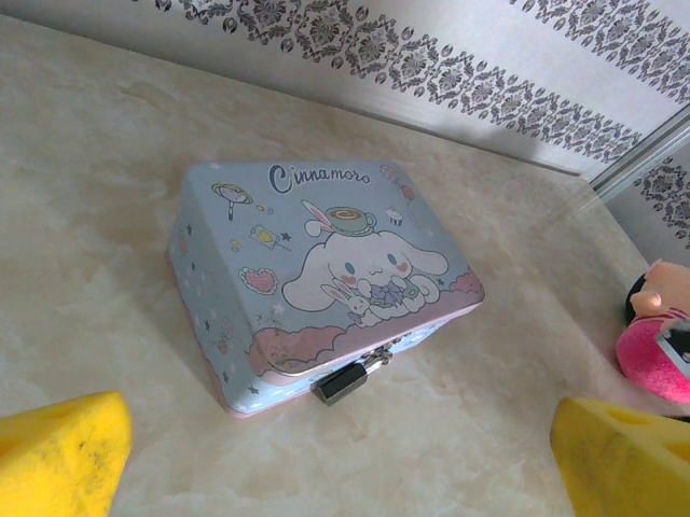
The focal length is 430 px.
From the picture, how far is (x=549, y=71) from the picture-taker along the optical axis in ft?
1.817

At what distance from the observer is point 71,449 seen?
75 mm

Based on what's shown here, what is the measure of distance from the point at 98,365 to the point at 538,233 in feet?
1.695

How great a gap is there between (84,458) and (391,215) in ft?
0.776

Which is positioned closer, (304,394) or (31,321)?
(31,321)

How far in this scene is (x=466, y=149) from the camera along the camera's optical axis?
594mm

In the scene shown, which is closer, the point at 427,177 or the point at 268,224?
the point at 268,224

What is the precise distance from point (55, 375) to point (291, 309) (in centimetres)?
12.3

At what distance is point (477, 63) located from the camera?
51.3cm

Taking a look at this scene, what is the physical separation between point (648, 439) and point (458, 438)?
254 millimetres

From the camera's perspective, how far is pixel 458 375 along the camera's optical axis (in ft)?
1.112

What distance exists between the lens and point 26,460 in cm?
6.5

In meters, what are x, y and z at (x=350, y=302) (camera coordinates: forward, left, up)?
(0.228, -0.007, -0.022)

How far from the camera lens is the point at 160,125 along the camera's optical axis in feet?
1.123

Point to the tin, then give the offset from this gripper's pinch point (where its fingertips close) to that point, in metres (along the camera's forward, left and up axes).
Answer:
(325, 268), offset (0.139, 0.008, 0.031)

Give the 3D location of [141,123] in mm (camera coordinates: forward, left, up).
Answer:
(334, 156, 110)

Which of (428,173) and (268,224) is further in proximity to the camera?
(428,173)

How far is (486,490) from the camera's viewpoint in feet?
0.948
